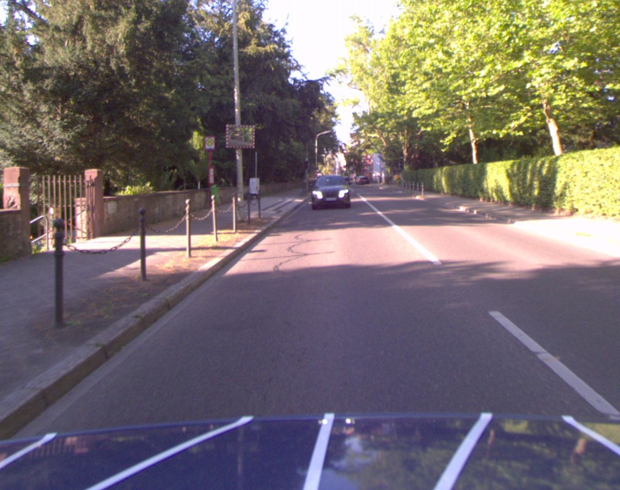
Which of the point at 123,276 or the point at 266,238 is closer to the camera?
the point at 123,276

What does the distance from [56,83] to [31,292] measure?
6.58 metres

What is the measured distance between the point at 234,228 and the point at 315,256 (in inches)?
215

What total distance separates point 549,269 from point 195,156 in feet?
59.6

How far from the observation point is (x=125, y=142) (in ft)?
49.2

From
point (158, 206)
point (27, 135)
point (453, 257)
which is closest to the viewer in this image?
point (453, 257)

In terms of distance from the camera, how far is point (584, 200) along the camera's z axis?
44.2 ft

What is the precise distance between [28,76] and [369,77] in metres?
53.0

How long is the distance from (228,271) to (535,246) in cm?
675

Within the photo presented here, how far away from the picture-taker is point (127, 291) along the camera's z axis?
6.81 metres

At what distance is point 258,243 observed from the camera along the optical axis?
12.2 metres

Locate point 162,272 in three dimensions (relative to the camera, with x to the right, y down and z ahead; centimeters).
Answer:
(-249, 42, 817)

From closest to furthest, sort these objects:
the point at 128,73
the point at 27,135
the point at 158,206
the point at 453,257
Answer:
the point at 453,257, the point at 128,73, the point at 27,135, the point at 158,206

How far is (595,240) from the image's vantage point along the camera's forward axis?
1013 cm

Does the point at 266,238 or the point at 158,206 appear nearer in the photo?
the point at 266,238

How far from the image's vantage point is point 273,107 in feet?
106

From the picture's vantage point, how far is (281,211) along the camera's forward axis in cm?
2028

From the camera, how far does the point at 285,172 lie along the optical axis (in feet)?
179

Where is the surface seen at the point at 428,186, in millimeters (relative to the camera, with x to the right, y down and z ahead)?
(9767, -4879, 37478)

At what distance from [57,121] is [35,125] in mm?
851

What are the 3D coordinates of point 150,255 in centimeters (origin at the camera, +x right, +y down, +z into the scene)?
(-323, 17, 974)

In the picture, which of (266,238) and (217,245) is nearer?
(217,245)

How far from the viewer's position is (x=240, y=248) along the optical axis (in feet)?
35.0
